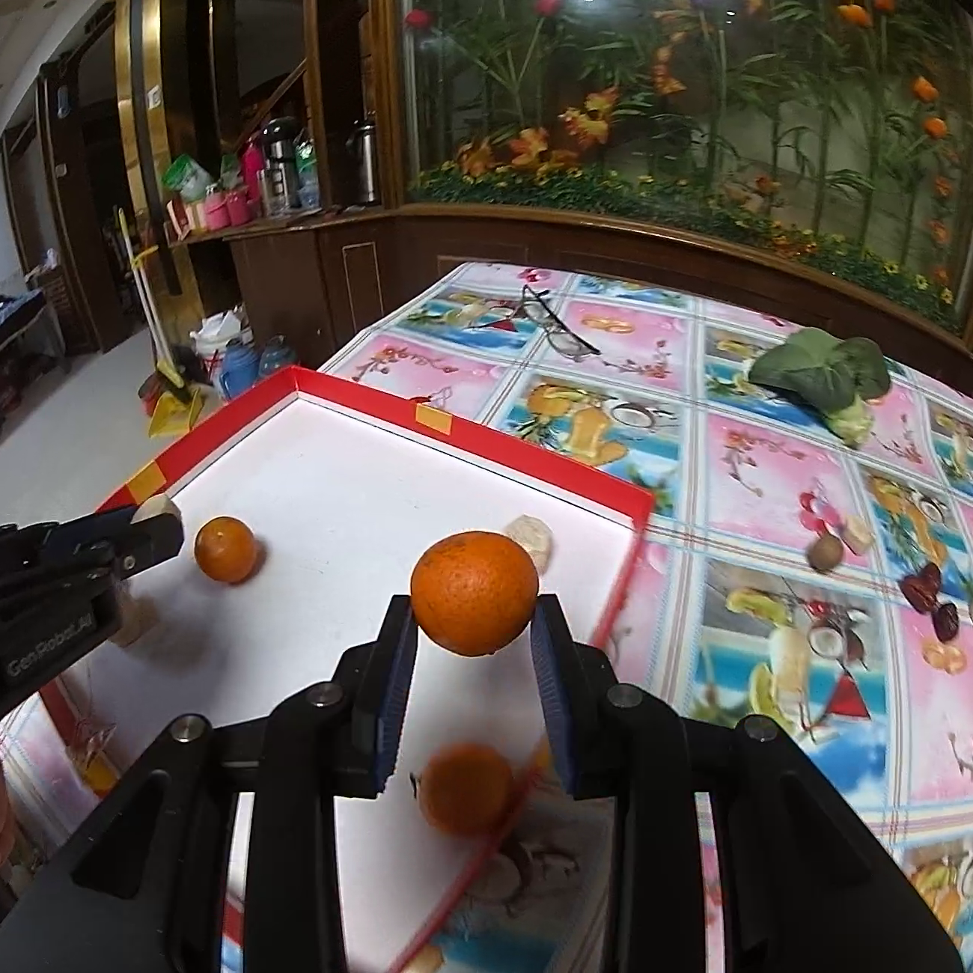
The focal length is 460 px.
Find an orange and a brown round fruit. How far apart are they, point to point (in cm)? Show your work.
Orange: pixel (465, 785), depth ~ 11.8 cm
Brown round fruit: pixel (474, 589), depth ~ 10.9 cm
Offset in the image plane ~ 6.4 cm
Depth offset = 11.8 - 10.9 = 0.9 cm
Distance = sqrt(offset in the image plane**2 + depth offset**2) = sqrt(6.4**2 + 0.9**2) = 6.5 cm
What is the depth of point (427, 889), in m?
0.112
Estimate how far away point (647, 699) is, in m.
0.074
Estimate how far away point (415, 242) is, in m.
1.172
